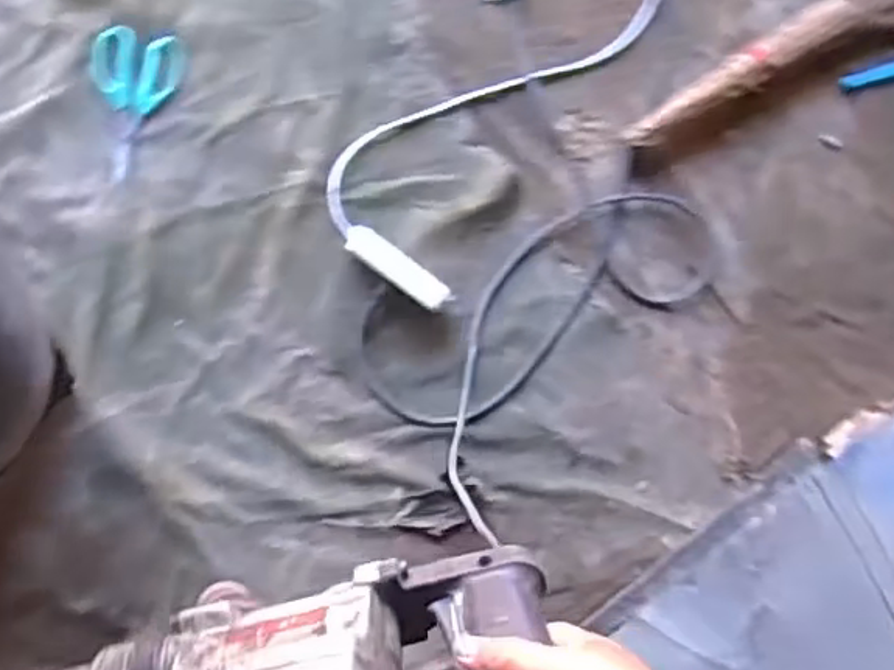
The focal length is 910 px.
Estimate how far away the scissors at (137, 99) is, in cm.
111.2
